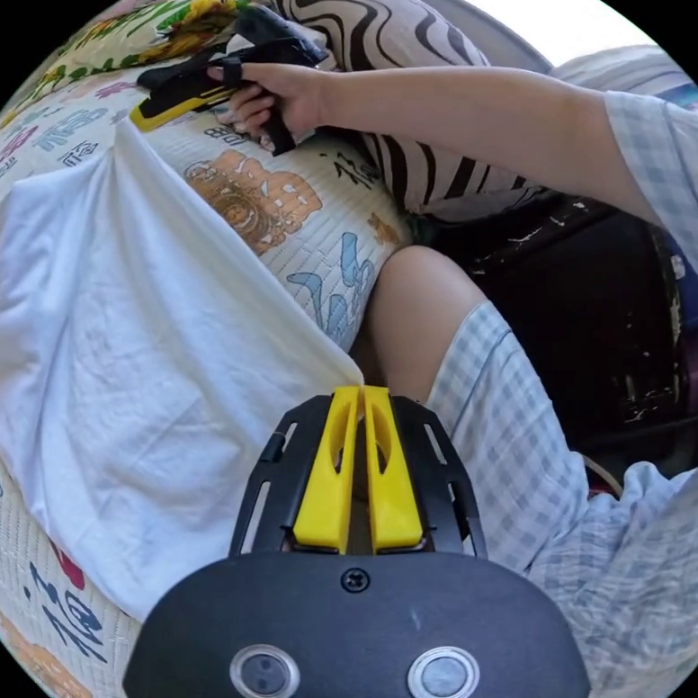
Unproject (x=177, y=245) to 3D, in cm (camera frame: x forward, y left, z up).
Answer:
(17.7, 14.4, 9.1)

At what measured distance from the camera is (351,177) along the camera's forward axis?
338mm

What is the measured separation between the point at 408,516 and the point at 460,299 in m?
0.23

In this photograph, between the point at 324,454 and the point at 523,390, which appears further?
the point at 523,390

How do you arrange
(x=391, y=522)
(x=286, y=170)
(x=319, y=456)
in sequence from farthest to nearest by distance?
(x=286, y=170), (x=319, y=456), (x=391, y=522)

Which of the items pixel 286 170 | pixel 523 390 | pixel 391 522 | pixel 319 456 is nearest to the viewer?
pixel 391 522

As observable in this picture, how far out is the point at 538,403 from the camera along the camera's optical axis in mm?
180

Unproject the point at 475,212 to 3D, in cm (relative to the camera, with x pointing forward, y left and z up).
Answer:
(32.3, -18.4, 21.0)

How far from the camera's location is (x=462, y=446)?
17.8 cm

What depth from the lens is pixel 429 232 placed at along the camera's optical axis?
421mm

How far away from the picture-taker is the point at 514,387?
18.5 cm

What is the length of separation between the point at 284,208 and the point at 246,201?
4.3cm

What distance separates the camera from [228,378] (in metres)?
0.18

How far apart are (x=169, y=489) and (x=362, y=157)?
520mm

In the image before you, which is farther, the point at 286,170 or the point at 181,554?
the point at 286,170

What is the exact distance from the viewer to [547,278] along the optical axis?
28.3cm

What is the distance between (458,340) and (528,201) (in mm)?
291

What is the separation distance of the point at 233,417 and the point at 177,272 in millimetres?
122

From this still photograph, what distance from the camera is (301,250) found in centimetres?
24.7

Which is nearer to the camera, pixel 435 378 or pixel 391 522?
pixel 391 522

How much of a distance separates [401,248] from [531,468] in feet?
1.03

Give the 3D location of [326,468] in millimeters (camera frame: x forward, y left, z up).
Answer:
(76, 8, -39)

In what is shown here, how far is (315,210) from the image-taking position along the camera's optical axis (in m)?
0.28
